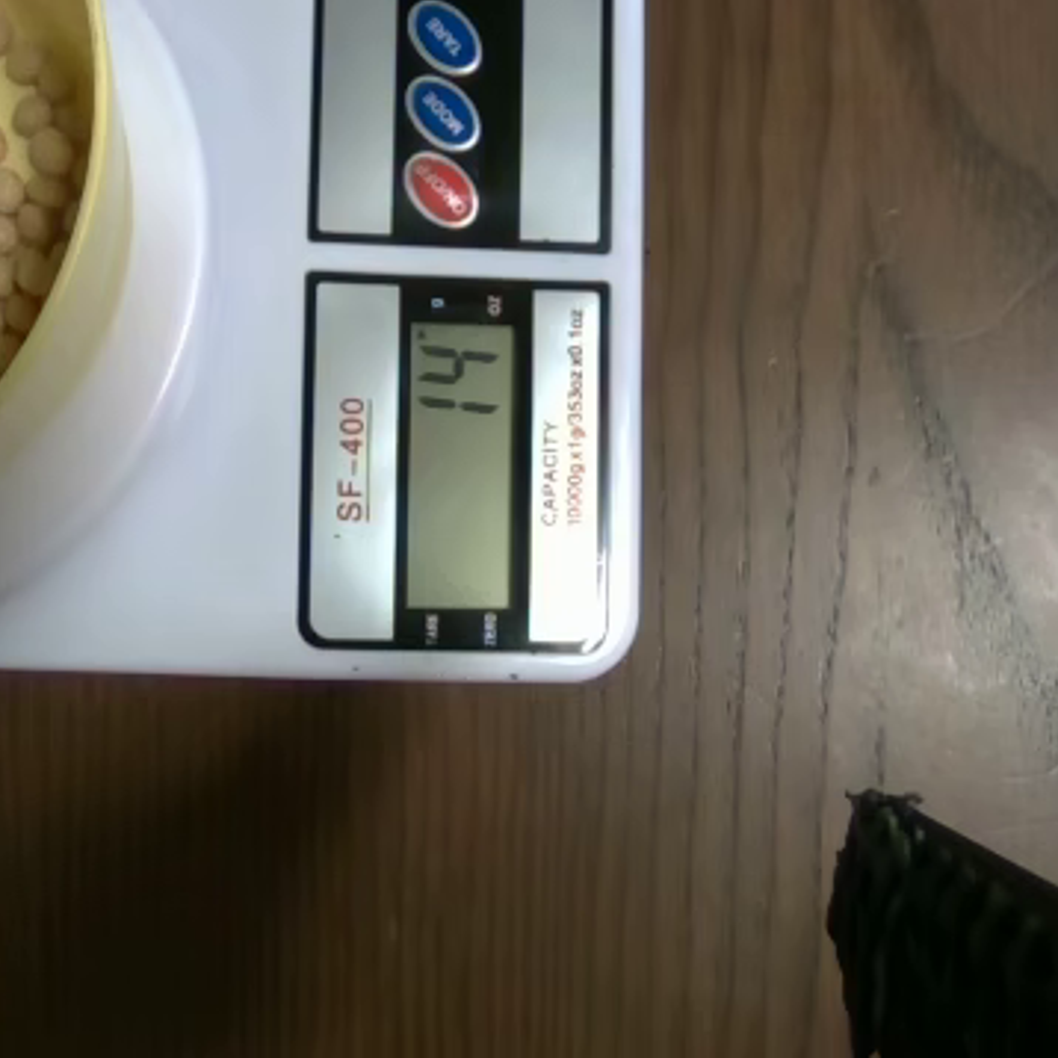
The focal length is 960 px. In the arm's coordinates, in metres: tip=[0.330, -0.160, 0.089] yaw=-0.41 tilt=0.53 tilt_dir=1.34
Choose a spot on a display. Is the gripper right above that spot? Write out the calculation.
Display: at (459, 542)
Spot straight below the gripper: (434, 729)
Error right in the picture ≈ 0.005 m
Error up in the picture ≈ 0.036 m
Picture right, in the arm's axes = (cos(yaw), sin(yaw)) = (cos(-0.41), sin(-0.41)) = (0.917, -0.399)
Picture up, in the arm's axes = (-sin(yaw), cos(yaw)) = (0.399, 0.917)
Move = error right × picture right + error up × picture up = 0.005 × (0.917, -0.399) + 0.036 × (0.399, 0.917) = (0.019, 0.031) m
Goal = tip + move = (0.330, -0.160) + (0.019, 0.031) = (0.349, -0.129) m
Length of the move = √(0.019² + 0.031²) = 0.036 m
Lined up (within 0.02 m)? 0.036 ≥ 0.02, so no
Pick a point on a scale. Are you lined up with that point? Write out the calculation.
Scale: at (320, 492)
Spot straight below the gripper: (434, 729)
Error right in the picture ≈ -0.020 m
Error up in the picture ≈ 0.045 m
Picture right, in the arm's axes = (cos(yaw), sin(yaw)) = (cos(-0.41), sin(-0.41)) = (0.917, -0.399)
Picture up, in the arm's axes = (-sin(yaw), cos(yaw)) = (0.399, 0.917)
Move = error right × picture right + error up × picture up = -0.020 × (0.917, -0.399) + 0.045 × (0.399, 0.917) = (0.000, 0.049) m
Goal = tip + move = (0.330, -0.160) + (0.000, 0.049) = (0.330, -0.111) m
Length of the move = √(0.000² + 0.049²) = 0.049 m
Lined up (within 0.02 m)? 0.049 ≥ 0.02, so no
